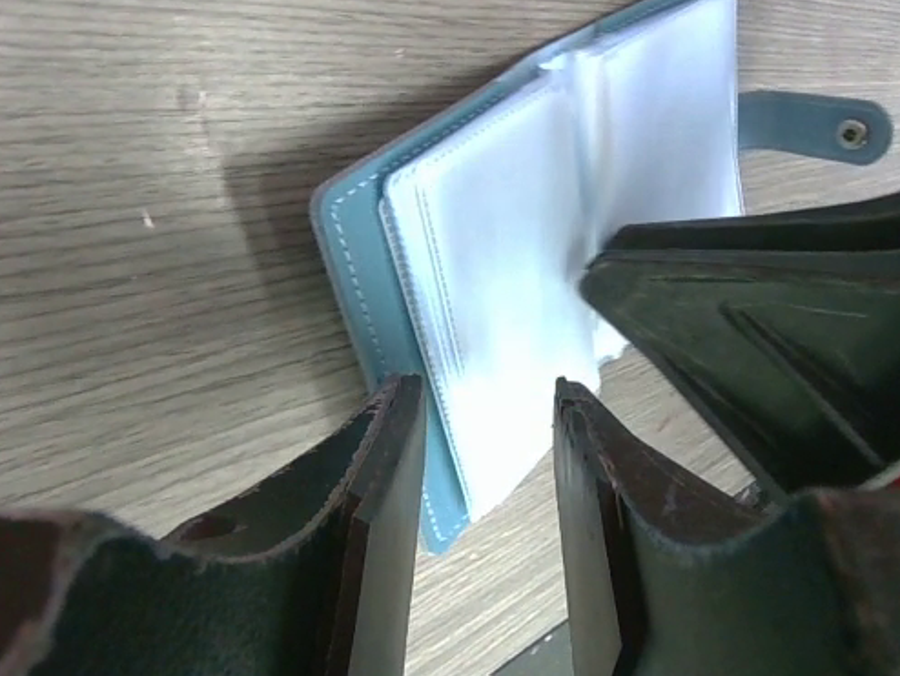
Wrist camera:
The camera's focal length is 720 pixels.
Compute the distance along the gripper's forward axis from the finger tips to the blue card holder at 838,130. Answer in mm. Close to 112 mm.
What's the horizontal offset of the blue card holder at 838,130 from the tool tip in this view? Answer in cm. 11.5 cm to the right, more or less.
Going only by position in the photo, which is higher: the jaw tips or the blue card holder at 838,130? The blue card holder at 838,130 is higher in the photo.
